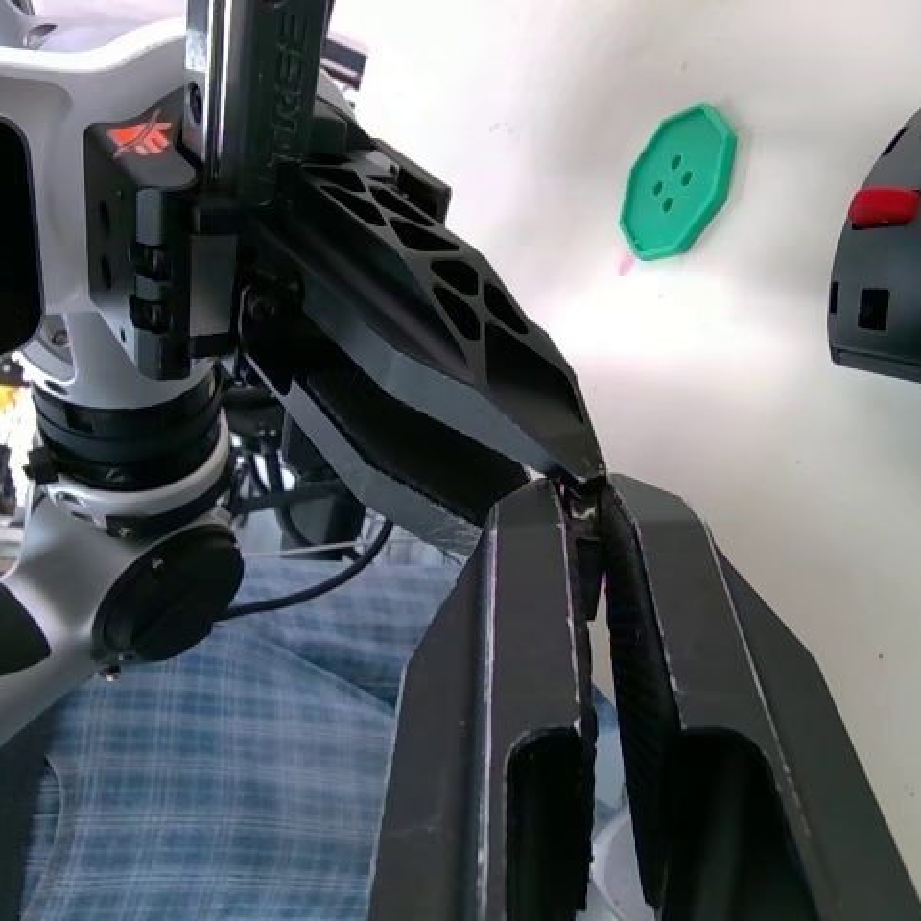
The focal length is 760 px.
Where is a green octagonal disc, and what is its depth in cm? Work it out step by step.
Pixel: (676, 179)
Endpoints: (633, 252), (722, 118)
Apparent size = √((722 - 633)² + (252 - 118)²) = 161 px
Actual size ≈ 4.7 cm
Distance from the camera = focal length · actual size / apparent size = 760 · 4.7 / 161 = 22.2 cm
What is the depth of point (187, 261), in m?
0.122
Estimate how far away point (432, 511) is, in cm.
11.6
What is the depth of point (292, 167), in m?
0.123
